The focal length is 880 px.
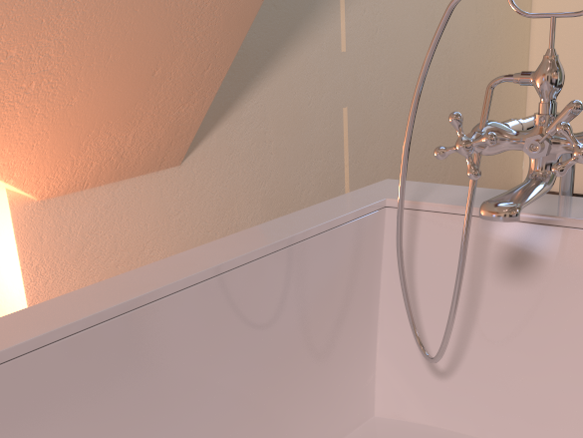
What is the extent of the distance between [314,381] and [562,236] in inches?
17.7

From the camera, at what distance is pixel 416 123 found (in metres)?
3.59

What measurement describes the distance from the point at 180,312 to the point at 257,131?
1686 millimetres

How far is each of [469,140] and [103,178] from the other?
4.30ft

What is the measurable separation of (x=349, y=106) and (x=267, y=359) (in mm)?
1978

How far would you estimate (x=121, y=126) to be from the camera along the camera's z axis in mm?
2168

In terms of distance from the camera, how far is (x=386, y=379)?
5.10 ft

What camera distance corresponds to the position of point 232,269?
1.24 m

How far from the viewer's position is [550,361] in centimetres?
140

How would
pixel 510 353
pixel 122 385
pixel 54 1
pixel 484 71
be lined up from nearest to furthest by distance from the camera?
pixel 122 385, pixel 510 353, pixel 54 1, pixel 484 71

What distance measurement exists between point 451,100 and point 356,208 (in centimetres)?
242

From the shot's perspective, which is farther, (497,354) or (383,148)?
(383,148)

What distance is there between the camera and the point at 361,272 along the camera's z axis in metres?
1.52

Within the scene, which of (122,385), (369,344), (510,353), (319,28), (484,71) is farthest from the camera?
(484,71)

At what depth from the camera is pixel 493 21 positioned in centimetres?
401

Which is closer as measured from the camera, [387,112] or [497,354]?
[497,354]

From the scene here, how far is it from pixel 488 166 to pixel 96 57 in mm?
2647

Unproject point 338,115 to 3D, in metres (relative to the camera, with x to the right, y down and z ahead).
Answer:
(0.16, -0.36, 3.14)

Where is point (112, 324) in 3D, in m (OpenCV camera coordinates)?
(-0.22, 0.13, 1.06)

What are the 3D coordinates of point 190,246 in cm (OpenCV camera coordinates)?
(-30, 8, 262)

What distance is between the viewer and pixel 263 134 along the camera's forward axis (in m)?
2.82

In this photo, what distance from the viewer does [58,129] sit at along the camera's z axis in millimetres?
1992

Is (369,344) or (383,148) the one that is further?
(383,148)
